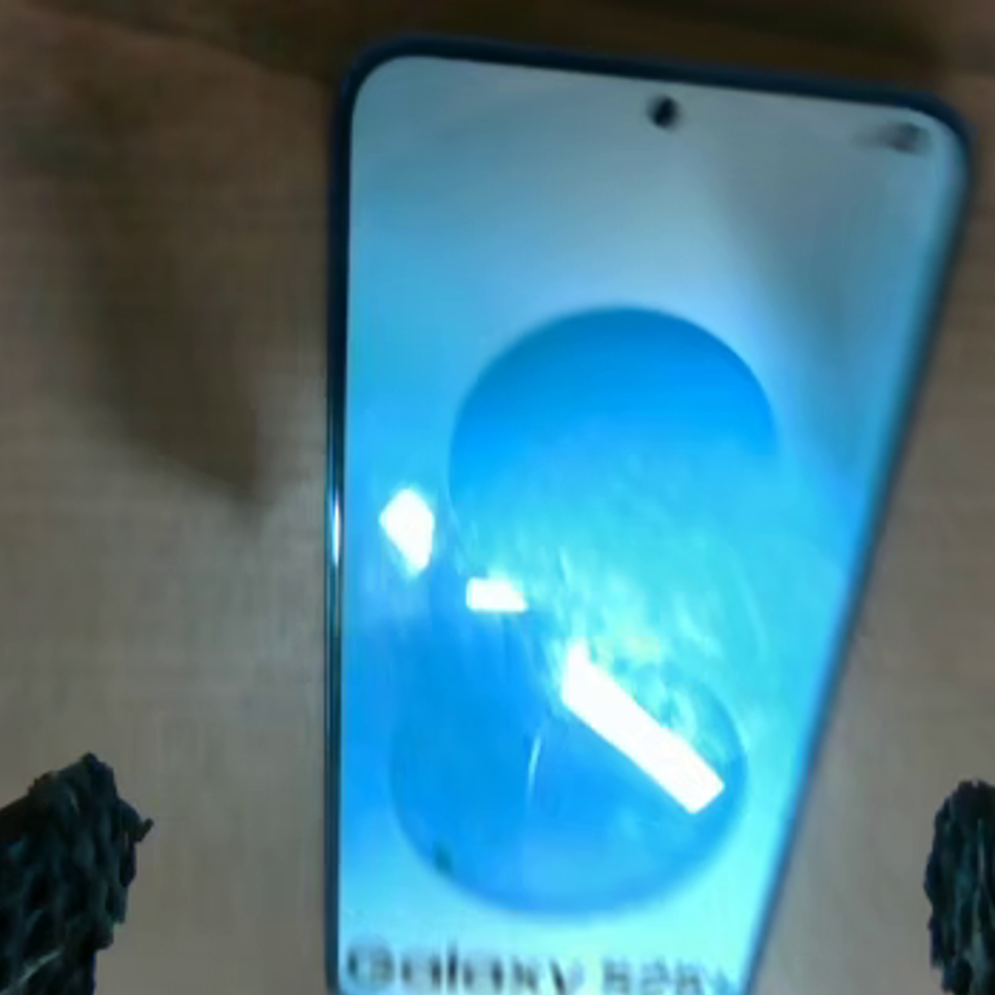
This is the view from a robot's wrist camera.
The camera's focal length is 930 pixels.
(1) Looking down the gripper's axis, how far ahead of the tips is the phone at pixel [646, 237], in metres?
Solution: 0.045 m
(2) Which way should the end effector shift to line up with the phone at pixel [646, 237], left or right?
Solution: right
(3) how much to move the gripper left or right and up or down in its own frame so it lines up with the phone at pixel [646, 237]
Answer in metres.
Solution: right: 0.015 m / up: 0.053 m
